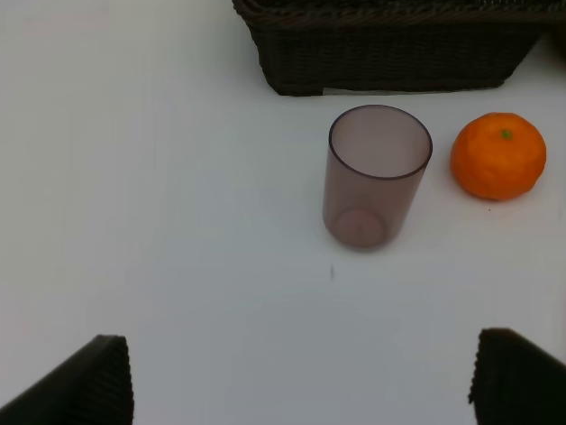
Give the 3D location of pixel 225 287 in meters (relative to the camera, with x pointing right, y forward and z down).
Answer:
(-0.043, 0.413, 0.056)

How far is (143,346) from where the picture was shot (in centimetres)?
38.7

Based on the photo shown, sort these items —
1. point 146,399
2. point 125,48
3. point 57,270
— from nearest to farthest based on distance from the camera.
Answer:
point 146,399 → point 57,270 → point 125,48

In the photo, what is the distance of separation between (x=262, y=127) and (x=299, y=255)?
140mm

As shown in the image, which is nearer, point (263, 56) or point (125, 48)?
point (263, 56)

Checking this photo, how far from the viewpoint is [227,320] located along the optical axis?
1.306 feet

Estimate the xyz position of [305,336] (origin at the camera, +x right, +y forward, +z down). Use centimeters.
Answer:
(1.6, 39.1, 8.8)

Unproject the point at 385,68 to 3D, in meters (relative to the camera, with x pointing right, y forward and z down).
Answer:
(0.093, 0.498, -0.131)

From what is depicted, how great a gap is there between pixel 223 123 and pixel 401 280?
0.218 meters

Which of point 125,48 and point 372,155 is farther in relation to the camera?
point 125,48

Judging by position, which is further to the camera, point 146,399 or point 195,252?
point 195,252

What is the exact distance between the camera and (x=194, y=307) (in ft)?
1.325

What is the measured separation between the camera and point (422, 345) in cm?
38.8

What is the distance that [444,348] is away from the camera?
1.267 ft

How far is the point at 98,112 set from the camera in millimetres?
516

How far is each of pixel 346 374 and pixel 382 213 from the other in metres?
0.113

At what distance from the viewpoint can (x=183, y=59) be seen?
0.558 metres

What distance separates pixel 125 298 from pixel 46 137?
0.612ft

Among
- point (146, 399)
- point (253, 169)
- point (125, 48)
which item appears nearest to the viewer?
point (146, 399)

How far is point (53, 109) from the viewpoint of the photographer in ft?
1.699

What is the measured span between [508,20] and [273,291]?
286 mm

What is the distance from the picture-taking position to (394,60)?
1.610 feet

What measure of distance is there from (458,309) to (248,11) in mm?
286
